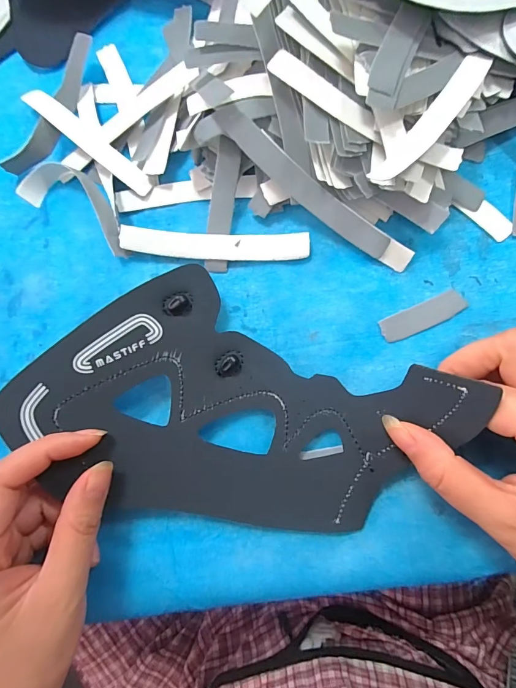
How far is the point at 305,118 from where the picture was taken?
0.18 metres

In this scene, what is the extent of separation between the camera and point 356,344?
0.20 meters

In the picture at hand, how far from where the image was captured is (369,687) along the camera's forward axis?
27.2 centimetres

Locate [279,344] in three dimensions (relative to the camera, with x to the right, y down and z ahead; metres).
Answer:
(0.012, 0.001, 0.204)

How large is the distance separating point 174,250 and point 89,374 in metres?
0.08

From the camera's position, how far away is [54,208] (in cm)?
21.5

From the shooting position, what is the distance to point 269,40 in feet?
0.59

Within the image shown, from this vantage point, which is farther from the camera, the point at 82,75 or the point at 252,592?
the point at 82,75

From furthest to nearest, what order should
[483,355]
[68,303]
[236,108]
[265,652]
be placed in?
[265,652] → [68,303] → [236,108] → [483,355]

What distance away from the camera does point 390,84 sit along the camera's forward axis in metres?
0.17

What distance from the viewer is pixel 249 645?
322 millimetres

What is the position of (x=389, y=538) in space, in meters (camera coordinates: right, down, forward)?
(0.066, 0.098, 0.182)

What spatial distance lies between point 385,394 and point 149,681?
36.4 cm

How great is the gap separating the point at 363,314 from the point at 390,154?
0.258ft

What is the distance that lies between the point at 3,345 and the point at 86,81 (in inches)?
6.51

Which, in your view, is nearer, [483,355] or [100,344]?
[483,355]

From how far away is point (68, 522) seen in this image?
0.17m

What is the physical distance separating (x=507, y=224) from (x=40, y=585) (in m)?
0.29

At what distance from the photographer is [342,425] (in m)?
0.19

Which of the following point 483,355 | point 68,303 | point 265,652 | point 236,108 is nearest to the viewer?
point 483,355

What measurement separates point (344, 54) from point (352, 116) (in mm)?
29

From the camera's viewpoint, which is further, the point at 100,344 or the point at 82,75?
the point at 82,75

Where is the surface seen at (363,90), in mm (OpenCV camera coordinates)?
(49, -117, 168)
